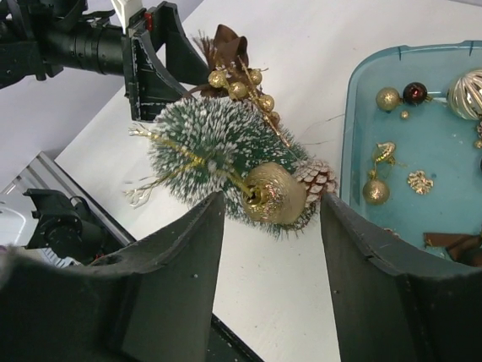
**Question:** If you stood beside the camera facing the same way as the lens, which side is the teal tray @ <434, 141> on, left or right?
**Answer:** right

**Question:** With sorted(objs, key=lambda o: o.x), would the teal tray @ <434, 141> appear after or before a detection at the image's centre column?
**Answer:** after

